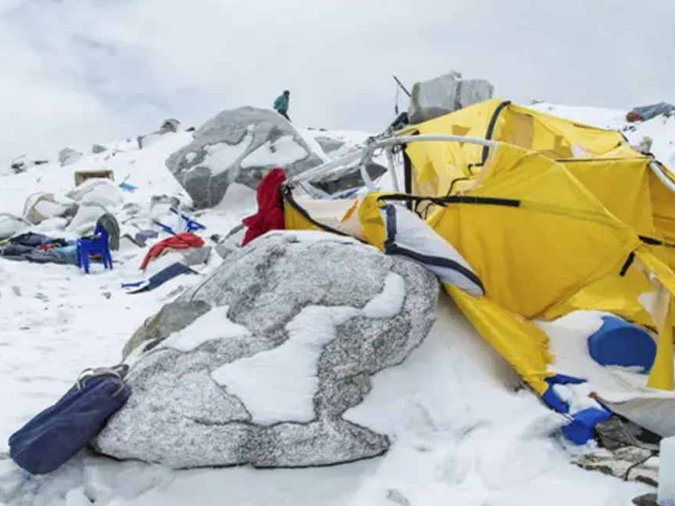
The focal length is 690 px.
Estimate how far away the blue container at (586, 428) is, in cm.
325.8
